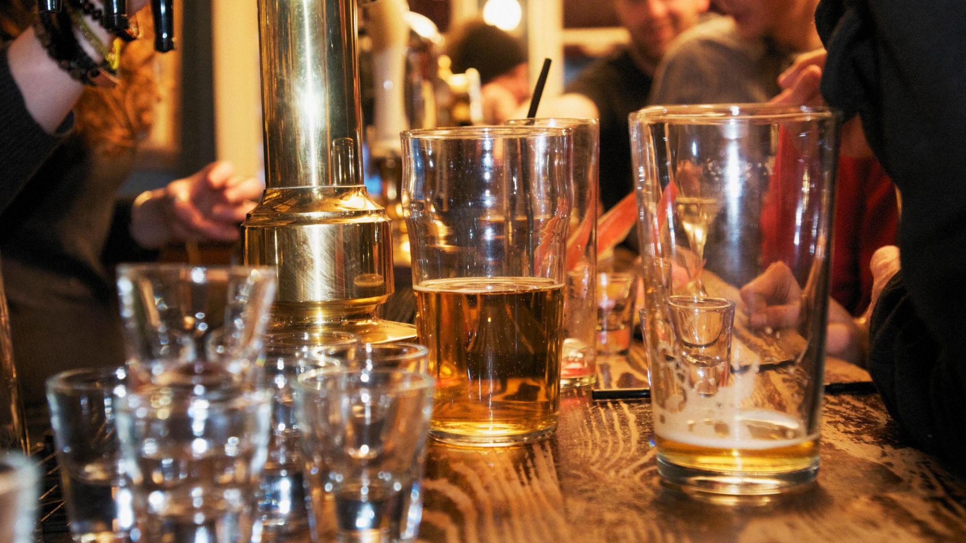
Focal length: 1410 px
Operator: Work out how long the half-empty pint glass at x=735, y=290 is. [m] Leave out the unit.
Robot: 0.151
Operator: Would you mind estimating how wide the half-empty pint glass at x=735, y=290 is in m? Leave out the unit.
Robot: 0.070
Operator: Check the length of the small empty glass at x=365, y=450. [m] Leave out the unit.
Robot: 0.061
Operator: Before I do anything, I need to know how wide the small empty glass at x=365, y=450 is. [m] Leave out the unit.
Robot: 0.043
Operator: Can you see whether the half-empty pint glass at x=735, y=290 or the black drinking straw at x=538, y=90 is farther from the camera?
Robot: black drinking straw
